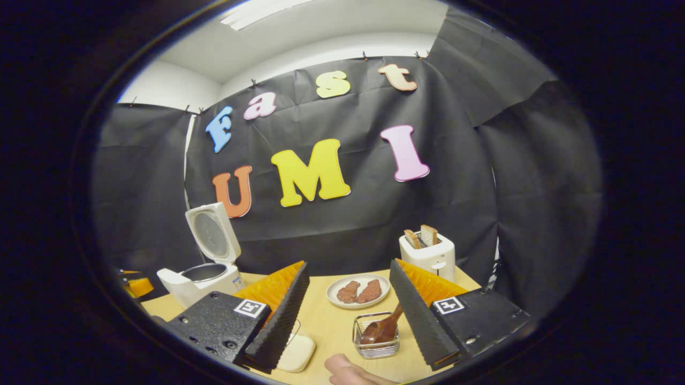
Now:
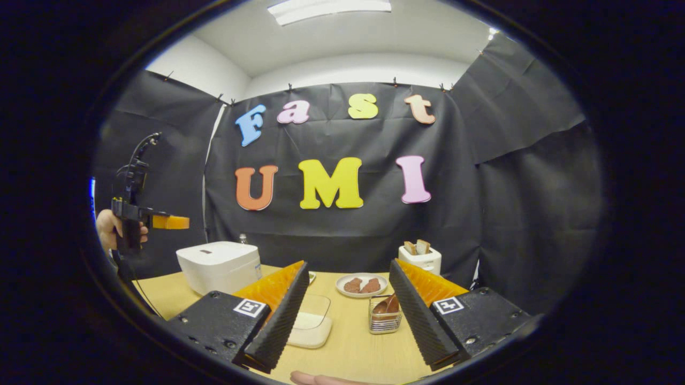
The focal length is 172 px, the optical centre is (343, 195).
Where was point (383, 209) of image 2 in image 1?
[376, 193]
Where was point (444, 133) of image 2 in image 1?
[431, 99]
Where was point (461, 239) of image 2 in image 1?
[473, 216]
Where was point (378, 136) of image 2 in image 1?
[355, 112]
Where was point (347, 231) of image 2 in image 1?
[342, 226]
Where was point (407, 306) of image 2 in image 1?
on the gripper
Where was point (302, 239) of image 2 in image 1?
[290, 244]
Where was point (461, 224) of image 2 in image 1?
[473, 197]
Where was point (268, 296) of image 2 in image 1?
on the gripper
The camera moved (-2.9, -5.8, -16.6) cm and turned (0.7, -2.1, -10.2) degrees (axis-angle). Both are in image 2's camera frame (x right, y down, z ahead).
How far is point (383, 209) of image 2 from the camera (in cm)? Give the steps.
Same point in image 1: (376, 193)
Lens distortion: small
Without the rotation = (376, 193) rotated by (-0.7, 2.1, 10.2) degrees = (382, 202)
Disparity in y = 202 − 209 = -7 px, too small to triangulate
Depth by eye ≈ 88.2 cm
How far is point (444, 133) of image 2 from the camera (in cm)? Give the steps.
Same point in image 1: (431, 99)
Lens distortion: too large to triangulate
Depth by eye ≈ 89.7 cm
